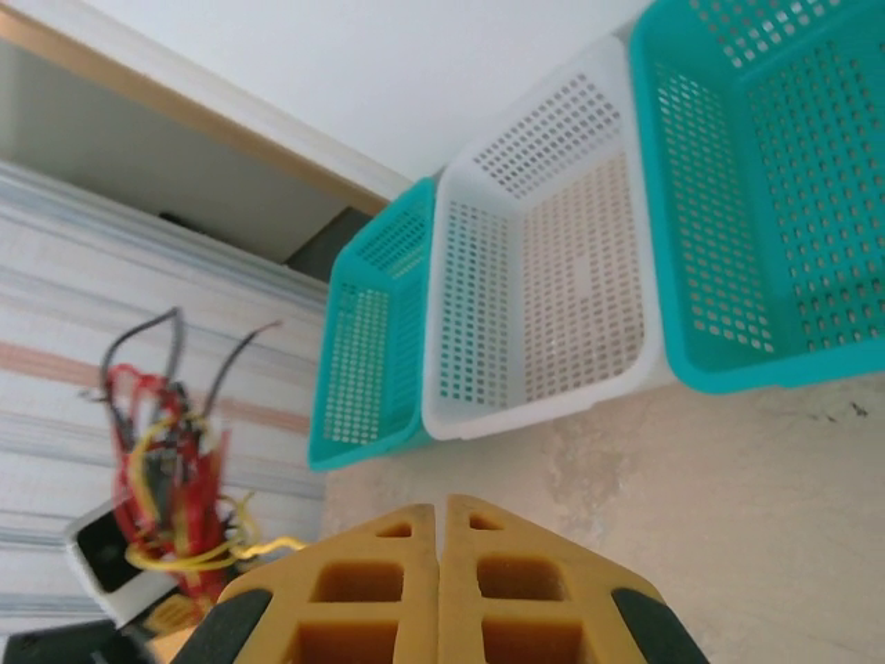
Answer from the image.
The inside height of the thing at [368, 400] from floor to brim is 10.1 cm.
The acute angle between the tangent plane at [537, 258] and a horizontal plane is 0 deg.
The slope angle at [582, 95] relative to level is 75 deg.
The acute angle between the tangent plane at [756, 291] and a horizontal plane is 75 deg.
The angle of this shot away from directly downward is 57 deg.
